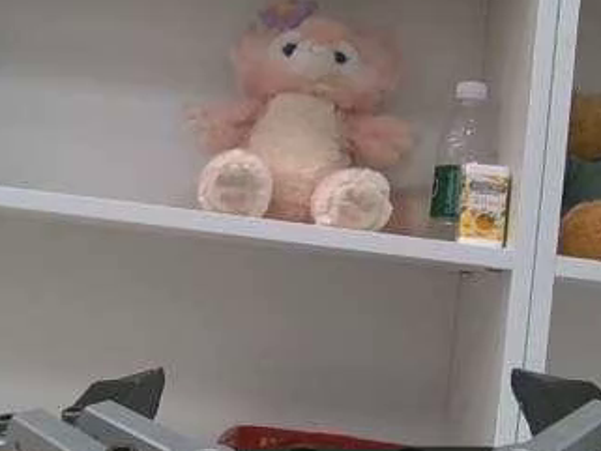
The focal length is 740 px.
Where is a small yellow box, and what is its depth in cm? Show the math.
Pixel: (485, 189)
Endpoints: (481, 243), (486, 164)
Apparent span = sqrt((486 - 481)**2 + (243 - 164)**2) = 79 px
Real span ~ 7.5 cm
Depth = focal length * real span / apparent span = 740 * 7.5 / 79 = 70.3 cm
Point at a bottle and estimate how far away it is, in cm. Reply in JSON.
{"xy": [469, 139], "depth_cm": 77.3}
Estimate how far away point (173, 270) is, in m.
0.898
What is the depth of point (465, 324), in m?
0.830
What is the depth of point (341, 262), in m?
0.895
